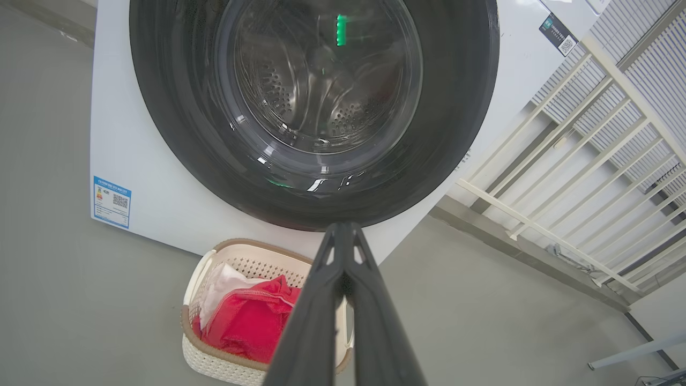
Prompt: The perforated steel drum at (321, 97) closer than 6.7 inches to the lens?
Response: no

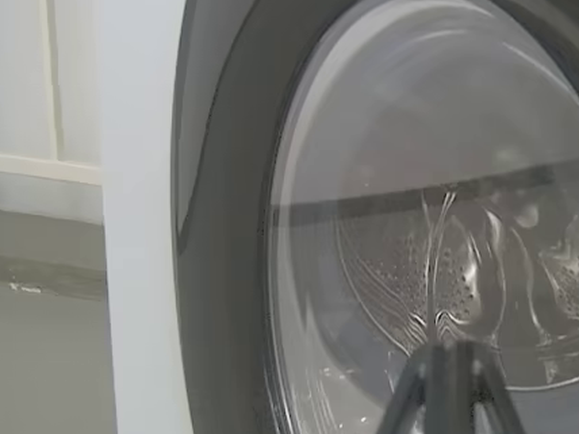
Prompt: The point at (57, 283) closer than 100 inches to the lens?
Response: yes

